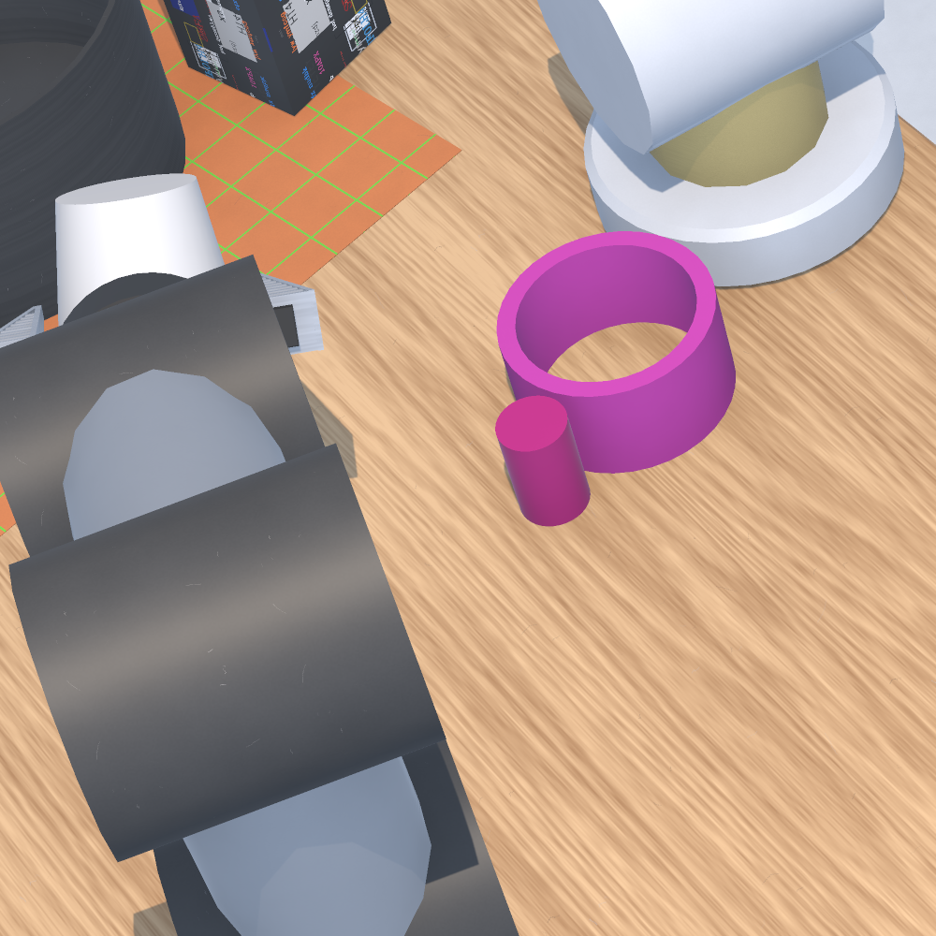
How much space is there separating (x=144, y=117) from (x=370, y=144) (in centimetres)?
10.6

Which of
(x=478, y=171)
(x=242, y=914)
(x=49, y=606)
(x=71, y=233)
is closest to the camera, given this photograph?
(x=49, y=606)

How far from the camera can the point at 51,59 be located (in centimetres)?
191.0

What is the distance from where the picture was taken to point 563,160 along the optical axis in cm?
179.6

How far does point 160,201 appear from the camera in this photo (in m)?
1.62

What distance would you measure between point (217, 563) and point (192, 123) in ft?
2.40

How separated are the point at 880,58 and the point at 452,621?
1457 millimetres

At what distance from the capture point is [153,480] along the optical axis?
4.067ft

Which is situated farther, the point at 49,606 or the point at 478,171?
the point at 478,171

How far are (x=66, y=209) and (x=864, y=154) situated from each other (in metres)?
0.34

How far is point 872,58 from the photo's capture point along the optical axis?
5.736ft

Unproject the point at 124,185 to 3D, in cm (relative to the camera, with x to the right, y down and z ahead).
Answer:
(-14.0, -11.5, 165.4)

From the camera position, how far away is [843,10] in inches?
65.04

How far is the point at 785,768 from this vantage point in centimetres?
155.1

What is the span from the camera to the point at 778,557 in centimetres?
162.0

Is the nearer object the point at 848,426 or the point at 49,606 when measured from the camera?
the point at 49,606

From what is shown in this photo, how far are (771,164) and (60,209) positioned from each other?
0.30 meters

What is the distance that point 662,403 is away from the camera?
1.64m

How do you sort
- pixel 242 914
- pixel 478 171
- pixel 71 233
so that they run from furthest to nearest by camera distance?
pixel 478 171 → pixel 71 233 → pixel 242 914

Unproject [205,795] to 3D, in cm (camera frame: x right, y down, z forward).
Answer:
(-7.6, 9.4, 116.7)

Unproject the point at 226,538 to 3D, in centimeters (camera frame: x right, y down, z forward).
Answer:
(-6.9, 2.0, 116.6)

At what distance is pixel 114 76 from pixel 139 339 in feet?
1.48

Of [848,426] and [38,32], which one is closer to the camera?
[848,426]
